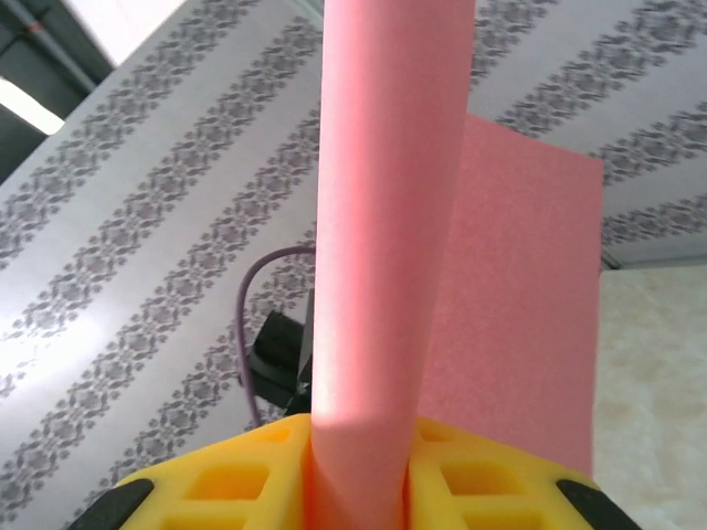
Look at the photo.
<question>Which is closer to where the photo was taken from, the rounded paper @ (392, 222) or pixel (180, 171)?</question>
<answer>Of the rounded paper @ (392, 222) and pixel (180, 171), the one in front from the camera's view is the rounded paper @ (392, 222).</answer>
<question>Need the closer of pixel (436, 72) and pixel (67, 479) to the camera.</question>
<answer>From the camera's viewpoint, the closer of pixel (436, 72) and pixel (67, 479) is pixel (436, 72).</answer>
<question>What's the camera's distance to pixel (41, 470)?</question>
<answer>The distance between the lens and pixel (41, 470) is 26.6 in.</answer>
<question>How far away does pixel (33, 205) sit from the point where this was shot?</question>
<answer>The camera sees pixel (33, 205) at a depth of 27.5 in.</answer>
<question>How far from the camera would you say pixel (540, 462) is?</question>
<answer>From the viewpoint of this photo, pixel (540, 462) is 2.7 in away.</answer>
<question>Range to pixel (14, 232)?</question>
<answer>Pixel (14, 232) has a depth from the camera of 27.2 in.</answer>
